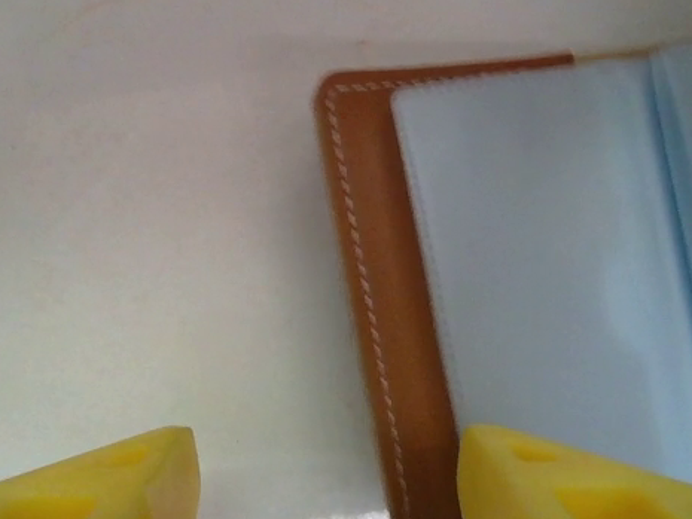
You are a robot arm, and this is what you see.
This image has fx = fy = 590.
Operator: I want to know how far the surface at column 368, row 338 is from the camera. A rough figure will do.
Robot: Approx. 0.10 m
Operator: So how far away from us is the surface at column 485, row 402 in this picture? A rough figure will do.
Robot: Approx. 0.11 m
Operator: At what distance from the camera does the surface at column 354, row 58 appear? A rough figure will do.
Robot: Approx. 0.13 m
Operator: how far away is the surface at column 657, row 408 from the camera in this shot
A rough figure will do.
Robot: Approx. 0.11 m
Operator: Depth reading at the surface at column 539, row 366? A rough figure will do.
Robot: Approx. 0.11 m
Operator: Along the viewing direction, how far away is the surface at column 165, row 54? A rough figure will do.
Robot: Approx. 0.12 m
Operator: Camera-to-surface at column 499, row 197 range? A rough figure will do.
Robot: Approx. 0.11 m
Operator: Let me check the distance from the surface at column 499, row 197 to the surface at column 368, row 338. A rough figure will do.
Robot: Approx. 0.04 m
